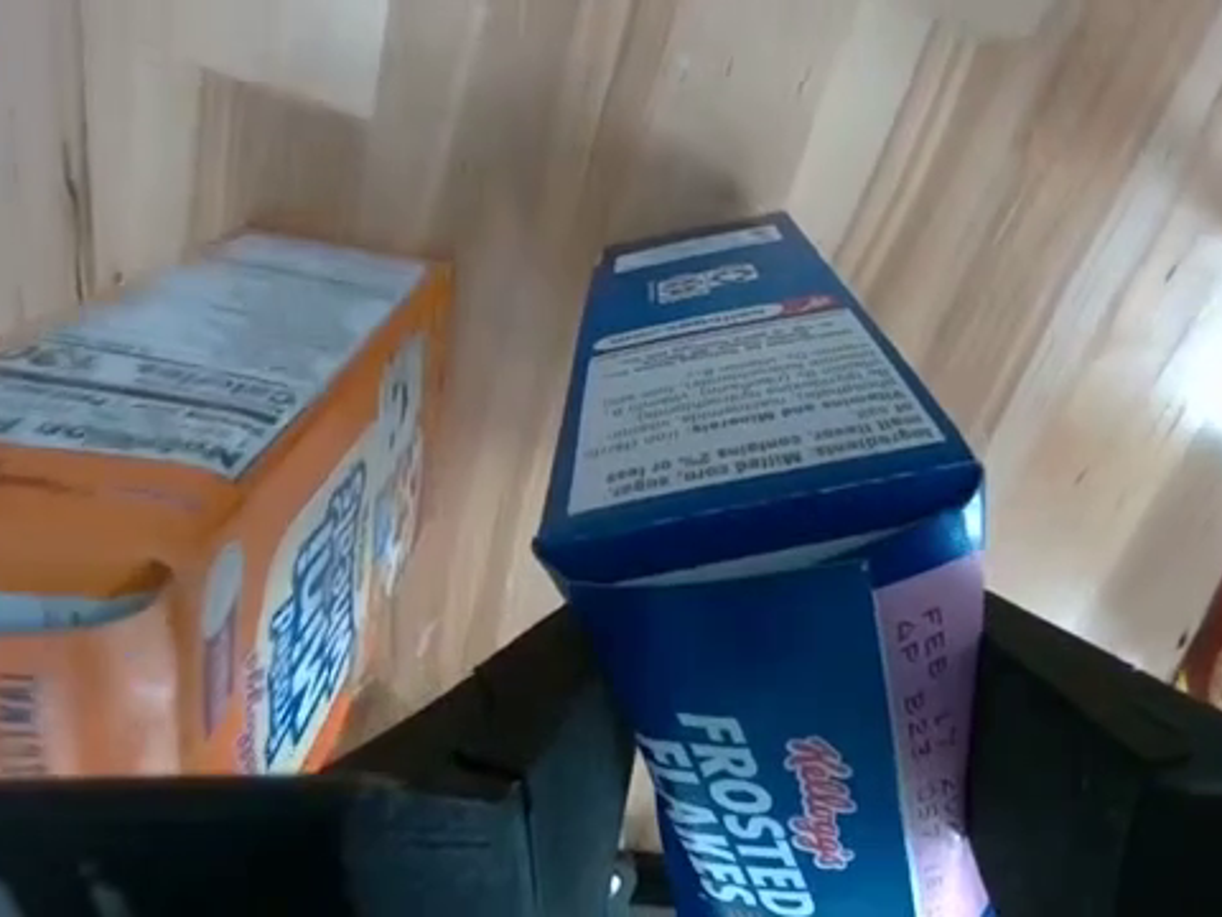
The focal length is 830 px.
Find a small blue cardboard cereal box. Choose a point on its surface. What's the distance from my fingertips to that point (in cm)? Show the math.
Where the fingertips would meet: at (790, 600), depth ~ 10.9 cm
Small blue cardboard cereal box: at (759, 538), depth ~ 7.4 cm
Ahead = object depth - fingertip depth = 7.4 - 10.9 = -3.5 cm
Right of the fingertips ~ -0.6 cm
Down from the fingertips ~ -1.1 cm
Distance = sqrt(ahead**2 + right**2 + down**2) = sqrt((-3.5)**2 + (-0.6)**2 + (-1.1)**2) = 3.7 cm
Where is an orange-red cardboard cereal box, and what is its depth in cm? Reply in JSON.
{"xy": [154, 480], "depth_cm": 8.3}
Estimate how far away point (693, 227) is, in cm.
18.6
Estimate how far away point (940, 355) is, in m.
0.208
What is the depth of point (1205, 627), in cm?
26.2
